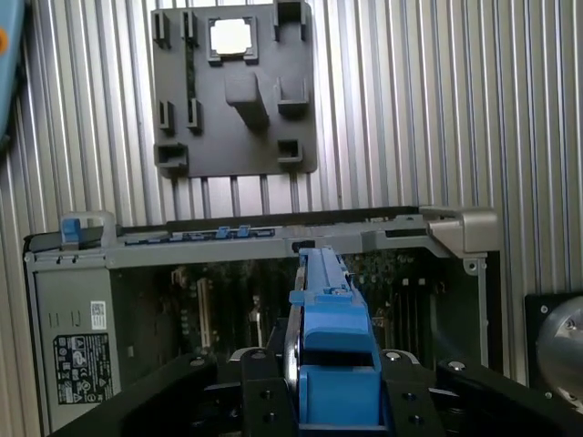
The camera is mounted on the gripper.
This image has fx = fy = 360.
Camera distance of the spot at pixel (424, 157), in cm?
Its depth is about 46.8 cm.
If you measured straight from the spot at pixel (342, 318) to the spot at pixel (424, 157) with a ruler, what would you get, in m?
Best guess: 0.407 m.
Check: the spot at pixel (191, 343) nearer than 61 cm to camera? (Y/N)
Y
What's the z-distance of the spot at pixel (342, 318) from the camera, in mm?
I'd say 111 mm.
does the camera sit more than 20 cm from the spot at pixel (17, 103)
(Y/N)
Y
